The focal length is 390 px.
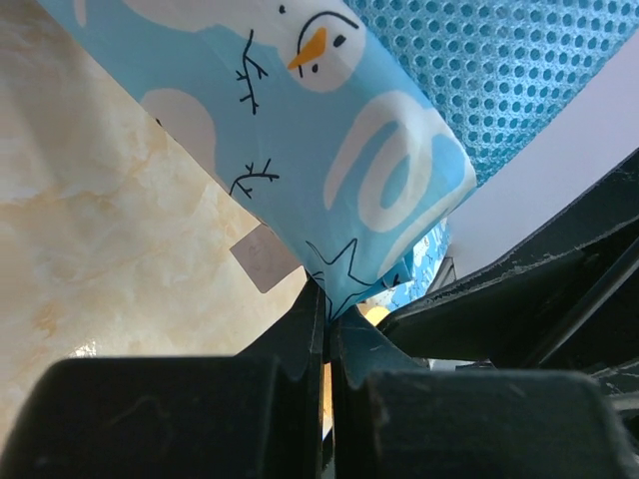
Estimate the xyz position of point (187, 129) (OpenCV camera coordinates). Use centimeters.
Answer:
(-3.4, -2.8, 9.7)

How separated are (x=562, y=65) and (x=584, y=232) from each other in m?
0.056

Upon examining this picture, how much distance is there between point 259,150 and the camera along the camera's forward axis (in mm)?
92

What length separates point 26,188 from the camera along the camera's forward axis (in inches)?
6.70

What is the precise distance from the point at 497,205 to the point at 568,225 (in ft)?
1.800

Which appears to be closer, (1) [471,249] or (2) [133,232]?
(2) [133,232]

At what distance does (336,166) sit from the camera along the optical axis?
87 mm

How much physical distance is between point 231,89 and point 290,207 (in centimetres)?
3.0

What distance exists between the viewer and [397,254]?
96mm

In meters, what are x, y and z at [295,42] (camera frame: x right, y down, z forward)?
(-0.006, -0.041, 0.080)

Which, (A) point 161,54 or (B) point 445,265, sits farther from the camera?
(B) point 445,265

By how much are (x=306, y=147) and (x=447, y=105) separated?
34mm

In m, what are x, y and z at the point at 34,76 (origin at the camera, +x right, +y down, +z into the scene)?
(-0.132, -0.075, 0.176)

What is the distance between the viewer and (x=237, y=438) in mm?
30

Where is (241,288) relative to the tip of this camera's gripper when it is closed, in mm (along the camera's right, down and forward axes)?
(-59, 15, 124)

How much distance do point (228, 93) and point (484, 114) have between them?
0.059 metres

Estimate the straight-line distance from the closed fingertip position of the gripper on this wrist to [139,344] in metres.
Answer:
0.123

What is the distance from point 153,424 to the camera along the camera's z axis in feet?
0.101

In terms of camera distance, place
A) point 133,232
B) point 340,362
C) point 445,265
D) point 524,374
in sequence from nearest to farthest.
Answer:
point 524,374
point 340,362
point 133,232
point 445,265

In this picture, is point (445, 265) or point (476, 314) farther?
point (445, 265)

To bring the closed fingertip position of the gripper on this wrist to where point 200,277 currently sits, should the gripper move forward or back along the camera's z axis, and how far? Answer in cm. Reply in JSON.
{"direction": "forward", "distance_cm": 9.6}

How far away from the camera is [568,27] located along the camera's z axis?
83 millimetres

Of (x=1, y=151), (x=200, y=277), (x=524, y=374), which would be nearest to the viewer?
(x=524, y=374)

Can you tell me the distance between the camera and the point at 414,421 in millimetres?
31

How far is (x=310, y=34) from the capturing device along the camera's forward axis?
0.259ft

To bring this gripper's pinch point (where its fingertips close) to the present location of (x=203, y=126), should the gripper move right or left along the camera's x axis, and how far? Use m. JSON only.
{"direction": "left", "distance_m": 0.031}

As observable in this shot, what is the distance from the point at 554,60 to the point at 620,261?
0.069 meters
